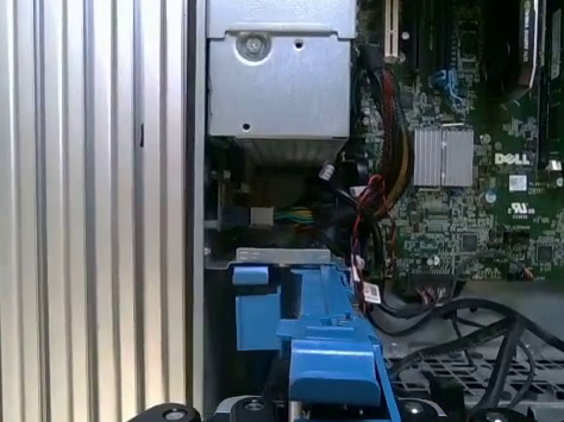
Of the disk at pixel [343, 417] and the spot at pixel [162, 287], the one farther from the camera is the spot at pixel [162, 287].
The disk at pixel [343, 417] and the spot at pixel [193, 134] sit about 141mm from each other.
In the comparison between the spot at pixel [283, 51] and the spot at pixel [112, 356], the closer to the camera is the spot at pixel [283, 51].
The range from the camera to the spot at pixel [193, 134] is 208mm.
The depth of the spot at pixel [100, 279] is 367mm.
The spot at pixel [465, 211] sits 356mm from the camera.
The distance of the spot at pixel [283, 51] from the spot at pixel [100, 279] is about 245mm.
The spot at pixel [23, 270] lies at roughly 365mm from the camera.
